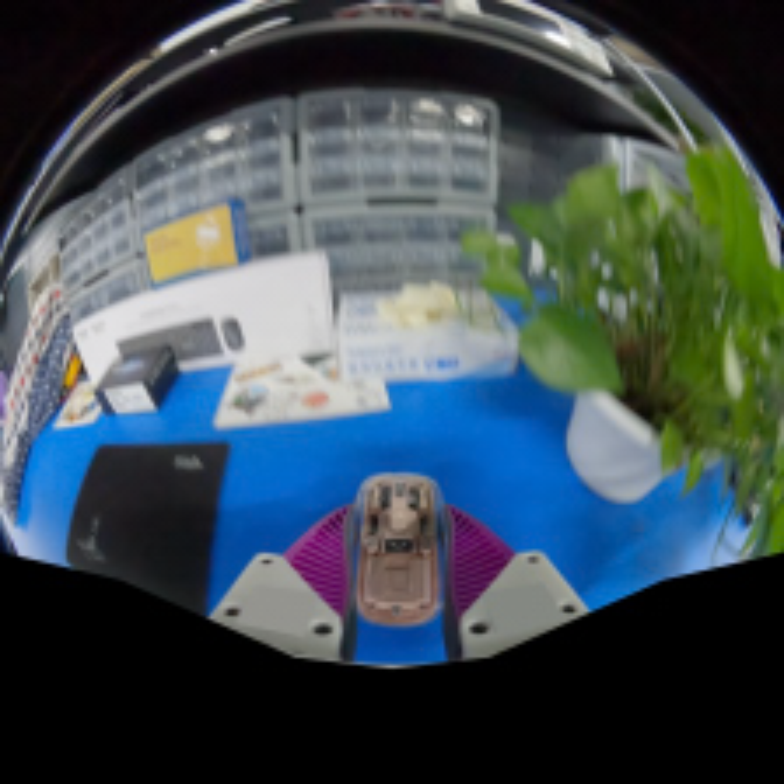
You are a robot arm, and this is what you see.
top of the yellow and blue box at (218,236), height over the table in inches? 8.9
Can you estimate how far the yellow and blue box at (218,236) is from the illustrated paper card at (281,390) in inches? 8.6
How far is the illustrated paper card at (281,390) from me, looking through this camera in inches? 14.5
